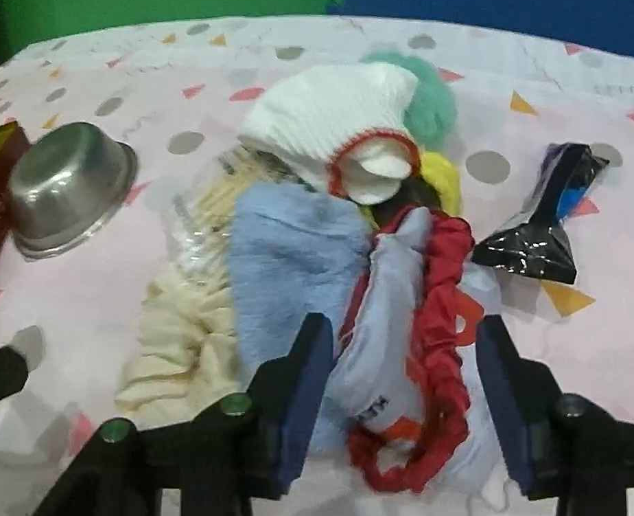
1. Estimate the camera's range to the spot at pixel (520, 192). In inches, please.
10.0 inches
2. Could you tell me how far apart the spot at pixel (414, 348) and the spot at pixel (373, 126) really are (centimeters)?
10.3 centimeters
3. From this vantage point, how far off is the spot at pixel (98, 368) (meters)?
0.212 meters
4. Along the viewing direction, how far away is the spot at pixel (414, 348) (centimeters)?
15.0 centimeters
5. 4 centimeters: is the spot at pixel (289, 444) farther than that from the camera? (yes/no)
Yes
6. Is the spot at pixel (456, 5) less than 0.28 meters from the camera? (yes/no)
No
